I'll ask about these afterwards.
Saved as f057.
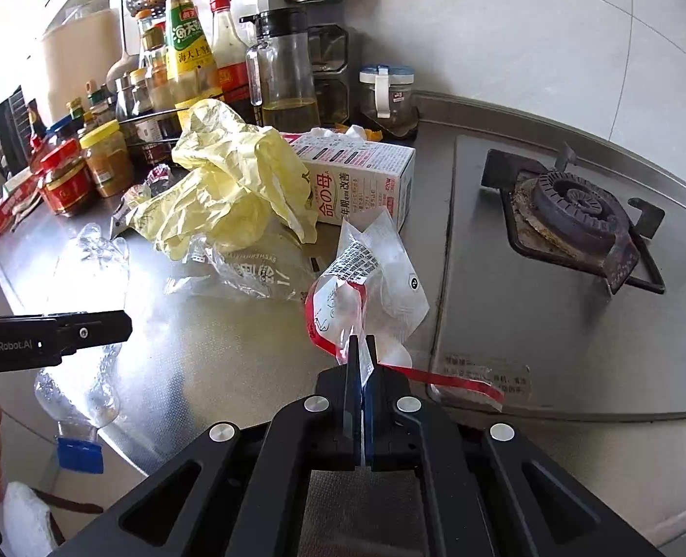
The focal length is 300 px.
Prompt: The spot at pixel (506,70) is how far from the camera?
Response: 36.3 cm.

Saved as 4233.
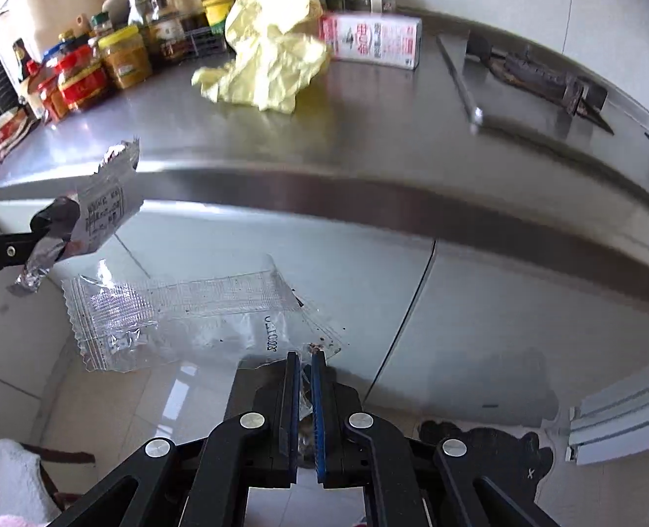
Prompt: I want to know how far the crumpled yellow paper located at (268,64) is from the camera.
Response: 19.1 cm.

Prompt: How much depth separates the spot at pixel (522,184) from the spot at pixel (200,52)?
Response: 22.4 cm.

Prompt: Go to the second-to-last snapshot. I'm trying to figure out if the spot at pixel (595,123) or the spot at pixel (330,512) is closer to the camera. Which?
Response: The spot at pixel (330,512).

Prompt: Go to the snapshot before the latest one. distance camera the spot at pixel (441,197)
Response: 28.6 cm.

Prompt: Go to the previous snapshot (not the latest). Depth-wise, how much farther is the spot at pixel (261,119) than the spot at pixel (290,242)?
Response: 15.5 cm.

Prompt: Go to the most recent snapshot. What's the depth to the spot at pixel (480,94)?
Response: 22.4 cm.

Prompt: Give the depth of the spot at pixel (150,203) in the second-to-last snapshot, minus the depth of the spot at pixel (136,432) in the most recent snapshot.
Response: -58.6 cm.

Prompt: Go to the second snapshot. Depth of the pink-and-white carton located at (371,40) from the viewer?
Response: 26.9 cm.

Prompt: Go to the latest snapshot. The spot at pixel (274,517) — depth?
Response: 62.2 cm.

